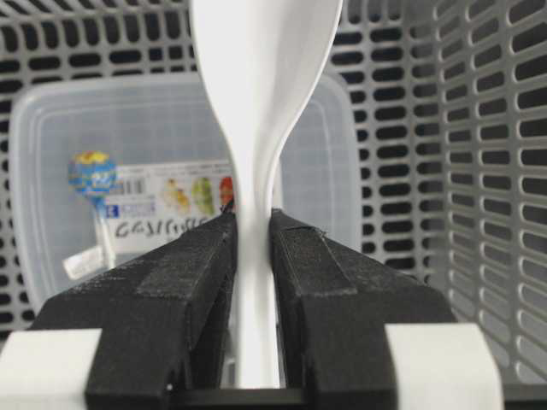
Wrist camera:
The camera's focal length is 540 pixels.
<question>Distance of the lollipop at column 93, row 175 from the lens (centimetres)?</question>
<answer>The depth is 30.2 centimetres.</answer>
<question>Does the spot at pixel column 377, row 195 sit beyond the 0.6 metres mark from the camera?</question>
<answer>Nope</answer>
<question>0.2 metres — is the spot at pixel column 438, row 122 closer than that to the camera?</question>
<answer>Nope</answer>
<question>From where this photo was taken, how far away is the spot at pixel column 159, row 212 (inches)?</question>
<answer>The spot at pixel column 159, row 212 sits about 13.0 inches away.</answer>
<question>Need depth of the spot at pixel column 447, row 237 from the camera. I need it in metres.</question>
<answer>Its depth is about 0.395 metres.</answer>
